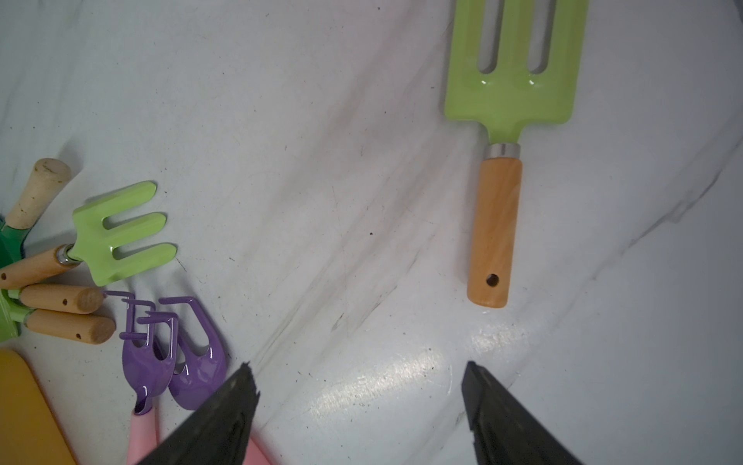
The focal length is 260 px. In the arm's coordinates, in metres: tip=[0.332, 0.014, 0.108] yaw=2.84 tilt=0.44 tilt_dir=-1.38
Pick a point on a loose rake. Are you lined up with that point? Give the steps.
Loose rake: pixel (496, 225)
Spot straight below the gripper: (391, 298)
Error right in the picture ~ 0.060 m
Error up in the picture ~ 0.051 m
Picture right, in the arm's axes = (cos(yaw), sin(yaw)) = (cos(2.84), sin(2.84)) = (-0.955, 0.297)
Picture up, in the arm's axes = (-sin(yaw), cos(yaw)) = (-0.297, -0.955)
Move = error right * picture right + error up * picture up = 0.060 * (-0.955, 0.297) + 0.051 * (-0.297, -0.955) = (-0.072, -0.031) m
New position = tip + move = (0.332, 0.014) + (-0.072, -0.031) = (0.260, -0.017) m
Distance to move = sqrt((-0.072)**2 + (-0.031)**2) = 0.078 m
Lined up (within 0.02 m)? 0.078 >= 0.02, so no
